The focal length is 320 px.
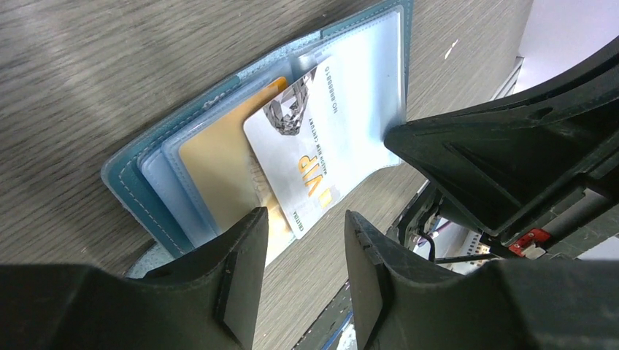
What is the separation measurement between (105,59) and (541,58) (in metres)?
0.63

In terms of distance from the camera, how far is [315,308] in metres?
0.27

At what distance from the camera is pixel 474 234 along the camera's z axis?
2.402 ft

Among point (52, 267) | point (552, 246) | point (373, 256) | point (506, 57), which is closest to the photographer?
point (52, 267)

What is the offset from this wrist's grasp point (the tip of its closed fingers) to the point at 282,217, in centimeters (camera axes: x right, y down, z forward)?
(-1.0, 0.3, 1.3)

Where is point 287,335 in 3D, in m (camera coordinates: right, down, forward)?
(-0.017, 0.125, 0.246)

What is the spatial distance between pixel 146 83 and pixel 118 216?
1.82 inches

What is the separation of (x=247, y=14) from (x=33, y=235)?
98mm

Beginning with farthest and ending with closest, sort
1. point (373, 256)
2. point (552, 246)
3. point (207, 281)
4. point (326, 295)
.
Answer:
point (326, 295), point (552, 246), point (373, 256), point (207, 281)

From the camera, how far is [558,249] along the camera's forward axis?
0.486 feet

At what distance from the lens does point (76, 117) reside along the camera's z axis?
0.285 ft

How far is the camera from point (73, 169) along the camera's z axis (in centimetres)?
9.1

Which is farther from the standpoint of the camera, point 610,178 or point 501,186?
point 501,186

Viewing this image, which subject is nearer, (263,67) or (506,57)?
(263,67)

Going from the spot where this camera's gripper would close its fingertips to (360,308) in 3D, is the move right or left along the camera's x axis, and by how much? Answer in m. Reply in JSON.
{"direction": "right", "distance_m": 0.019}

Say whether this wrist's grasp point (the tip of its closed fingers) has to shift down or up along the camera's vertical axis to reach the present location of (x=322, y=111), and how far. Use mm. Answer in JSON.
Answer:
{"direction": "up", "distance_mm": 49}

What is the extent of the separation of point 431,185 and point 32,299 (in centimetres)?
39.3

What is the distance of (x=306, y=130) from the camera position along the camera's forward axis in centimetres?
14.7

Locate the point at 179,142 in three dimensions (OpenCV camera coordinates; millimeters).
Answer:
(-43, -11, 104)

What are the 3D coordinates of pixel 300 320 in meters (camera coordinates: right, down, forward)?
(-0.007, 0.117, 0.253)

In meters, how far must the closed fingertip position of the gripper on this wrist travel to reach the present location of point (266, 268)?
0.06

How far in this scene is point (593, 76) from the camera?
0.14m

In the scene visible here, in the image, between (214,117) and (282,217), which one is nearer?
(214,117)

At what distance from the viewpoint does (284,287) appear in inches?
8.39

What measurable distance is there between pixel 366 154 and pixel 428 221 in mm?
233

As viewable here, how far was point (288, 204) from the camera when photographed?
0.522ft

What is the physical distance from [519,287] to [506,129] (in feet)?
0.43
